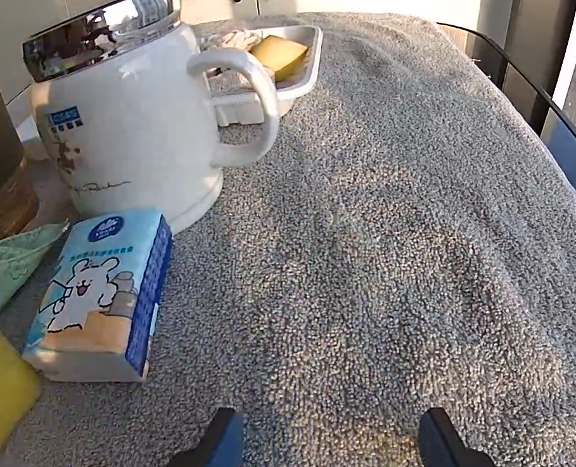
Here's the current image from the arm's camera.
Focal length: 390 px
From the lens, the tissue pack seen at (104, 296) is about 5 in away.
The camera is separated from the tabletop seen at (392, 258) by 7 in.
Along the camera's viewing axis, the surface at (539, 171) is 8 in out.
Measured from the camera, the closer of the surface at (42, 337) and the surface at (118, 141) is the surface at (42, 337).
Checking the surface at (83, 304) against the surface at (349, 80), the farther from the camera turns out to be the surface at (349, 80).
